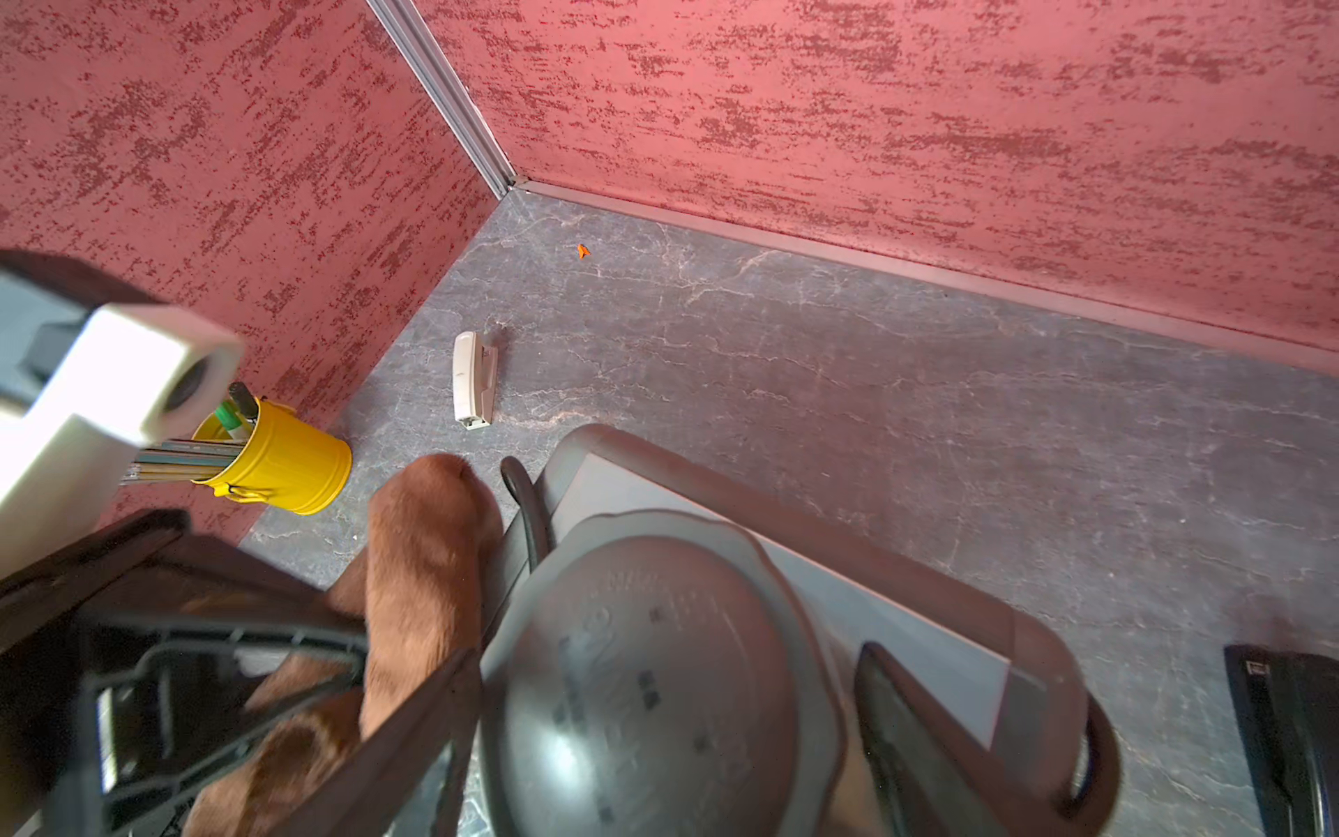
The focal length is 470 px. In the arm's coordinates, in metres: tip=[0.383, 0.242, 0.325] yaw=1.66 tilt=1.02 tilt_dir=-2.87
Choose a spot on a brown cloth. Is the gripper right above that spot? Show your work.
Brown cloth: pixel (406, 585)
Where the gripper would land: (663, 677)
Error right in the image: about -0.090 m
Error up in the image: about 0.025 m
Image right, in the arm's axes = (cos(yaw), sin(yaw)) = (cos(1.66), sin(1.66)) = (-0.089, 0.996)
Image up, in the arm's axes = (-sin(yaw), cos(yaw)) = (-0.996, -0.089)
Move = error right * image right + error up * image up = -0.090 * (-0.089, 0.996) + 0.025 * (-0.996, -0.089) = (-0.017, -0.092) m
Goal = tip + move = (0.383, 0.242) + (-0.017, -0.092) = (0.366, 0.150) m
Length of the move = sqrt((-0.017)^2 + (-0.092)^2) = 0.094 m
Lined up (within 0.02 m)? 0.094 >= 0.02, so no
